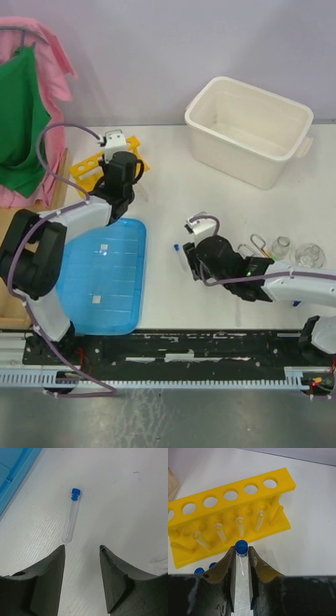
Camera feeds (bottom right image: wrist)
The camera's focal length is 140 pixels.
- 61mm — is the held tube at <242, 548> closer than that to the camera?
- No.
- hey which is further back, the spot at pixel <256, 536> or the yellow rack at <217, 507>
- The spot at pixel <256, 536>.
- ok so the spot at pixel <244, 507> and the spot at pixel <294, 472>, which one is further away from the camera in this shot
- The spot at pixel <294, 472>.
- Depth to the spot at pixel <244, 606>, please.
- 232mm.
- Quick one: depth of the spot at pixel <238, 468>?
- 330mm.
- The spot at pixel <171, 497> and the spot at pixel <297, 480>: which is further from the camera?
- The spot at pixel <297, 480>.
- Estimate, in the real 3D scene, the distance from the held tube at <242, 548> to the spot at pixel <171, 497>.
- 237mm.
